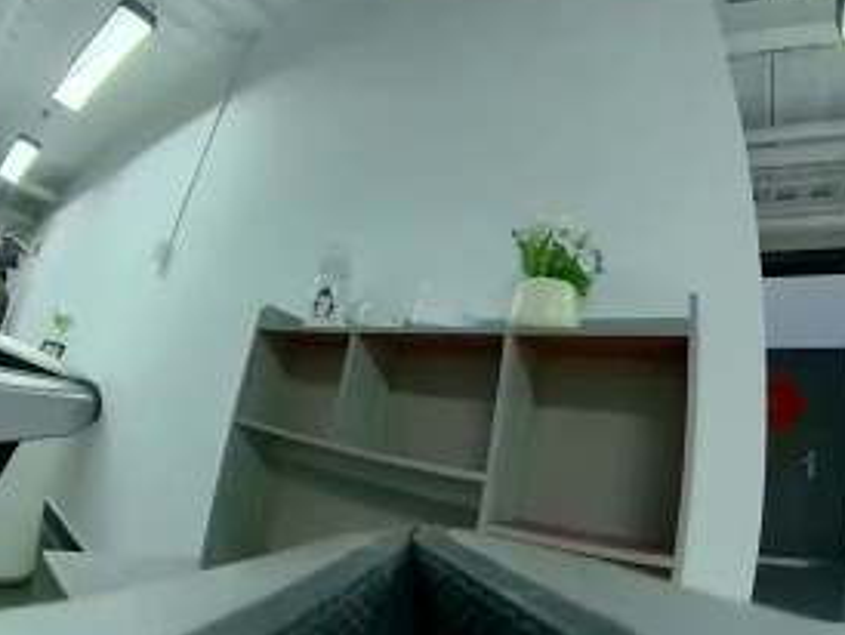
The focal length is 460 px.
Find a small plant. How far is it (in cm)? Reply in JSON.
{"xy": [559, 251], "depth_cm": 66.0}
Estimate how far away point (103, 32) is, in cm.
166.8
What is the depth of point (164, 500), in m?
1.168
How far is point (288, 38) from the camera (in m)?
1.826
